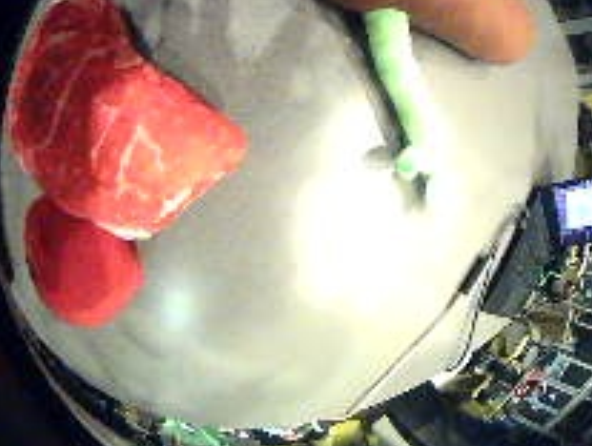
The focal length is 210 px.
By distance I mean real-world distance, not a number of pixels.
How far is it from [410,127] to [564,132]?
647 millimetres

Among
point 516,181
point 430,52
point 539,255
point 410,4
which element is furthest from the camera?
point 539,255

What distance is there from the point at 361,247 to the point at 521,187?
0.317 m

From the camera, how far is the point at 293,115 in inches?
4.88

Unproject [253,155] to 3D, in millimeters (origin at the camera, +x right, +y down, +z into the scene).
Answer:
(-27, -39, 129)

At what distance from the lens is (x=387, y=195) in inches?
6.26

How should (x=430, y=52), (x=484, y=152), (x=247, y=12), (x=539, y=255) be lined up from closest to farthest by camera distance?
(x=247, y=12)
(x=430, y=52)
(x=484, y=152)
(x=539, y=255)

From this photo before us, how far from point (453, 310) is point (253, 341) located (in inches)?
9.94

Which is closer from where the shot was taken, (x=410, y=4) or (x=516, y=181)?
(x=410, y=4)

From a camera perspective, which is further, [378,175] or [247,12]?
[378,175]

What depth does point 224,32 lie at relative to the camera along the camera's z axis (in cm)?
9.8

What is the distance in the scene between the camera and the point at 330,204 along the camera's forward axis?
15.0 cm

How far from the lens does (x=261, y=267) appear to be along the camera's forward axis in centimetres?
15.6

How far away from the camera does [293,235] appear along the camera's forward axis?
0.152 meters

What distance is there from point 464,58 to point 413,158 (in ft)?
0.494

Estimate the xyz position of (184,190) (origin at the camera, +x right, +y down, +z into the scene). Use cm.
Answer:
(-4.5, -1.0, 8.5)

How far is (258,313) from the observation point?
168mm

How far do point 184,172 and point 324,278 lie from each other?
0.413ft

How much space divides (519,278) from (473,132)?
0.360 m

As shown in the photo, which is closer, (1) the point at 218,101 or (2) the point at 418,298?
(1) the point at 218,101

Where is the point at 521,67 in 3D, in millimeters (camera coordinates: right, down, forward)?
(331, -221, 139)

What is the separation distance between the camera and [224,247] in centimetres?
14.5

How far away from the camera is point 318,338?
19.2 cm
